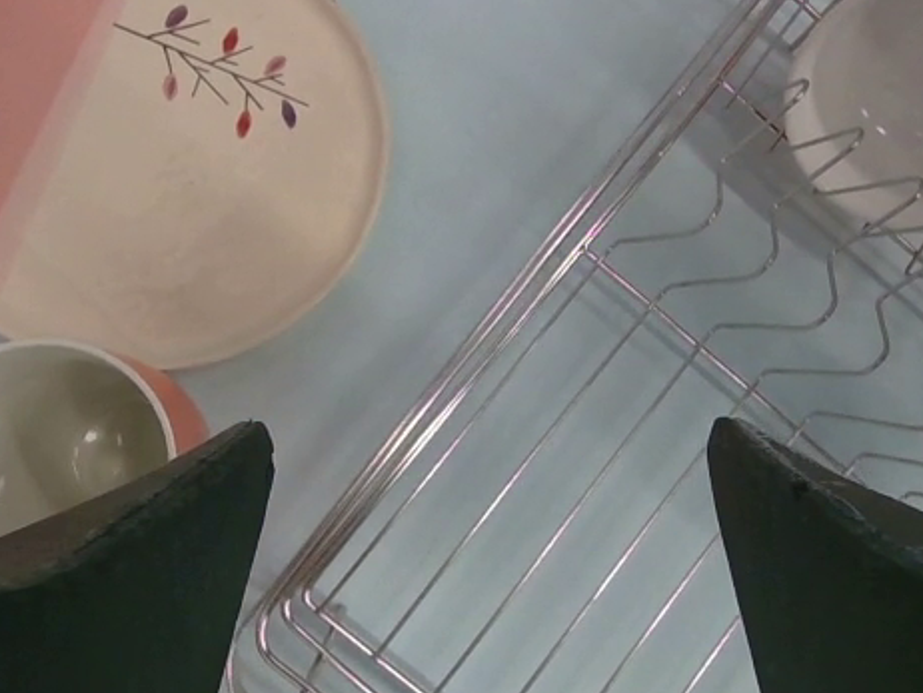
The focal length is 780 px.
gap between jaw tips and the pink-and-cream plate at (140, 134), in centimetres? 27.9 centimetres
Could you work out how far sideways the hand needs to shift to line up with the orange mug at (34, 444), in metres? left: 0.179 metres
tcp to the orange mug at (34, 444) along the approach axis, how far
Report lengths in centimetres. 8.4 centimetres
